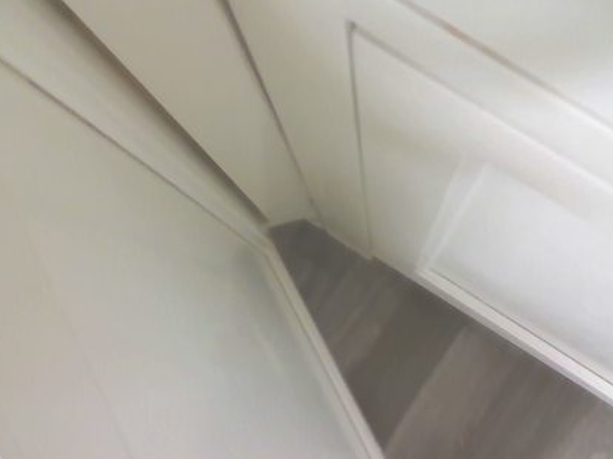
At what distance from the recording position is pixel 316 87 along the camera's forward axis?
358mm

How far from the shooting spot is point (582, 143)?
237mm

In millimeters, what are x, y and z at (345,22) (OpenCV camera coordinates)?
(11, -61, 263)

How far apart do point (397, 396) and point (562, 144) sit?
0.66 m

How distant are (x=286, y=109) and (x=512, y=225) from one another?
4.85 inches

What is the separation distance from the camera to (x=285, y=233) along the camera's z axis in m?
0.90

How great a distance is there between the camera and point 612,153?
231 millimetres

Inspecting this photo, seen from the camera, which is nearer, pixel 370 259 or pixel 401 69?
pixel 401 69

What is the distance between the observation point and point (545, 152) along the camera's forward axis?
0.26m

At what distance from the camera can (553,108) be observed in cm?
22.7

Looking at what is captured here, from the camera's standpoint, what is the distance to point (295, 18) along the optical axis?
11.34 inches

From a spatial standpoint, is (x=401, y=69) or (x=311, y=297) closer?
(x=401, y=69)

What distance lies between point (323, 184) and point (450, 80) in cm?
35.1

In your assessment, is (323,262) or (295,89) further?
(323,262)

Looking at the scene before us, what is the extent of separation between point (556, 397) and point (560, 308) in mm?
356

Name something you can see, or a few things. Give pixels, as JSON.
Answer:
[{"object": "open cabinet door", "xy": [140, 377]}]

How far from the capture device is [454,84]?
25.5 centimetres

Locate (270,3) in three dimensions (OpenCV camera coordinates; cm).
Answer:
(-1.2, -7.3, 29.0)
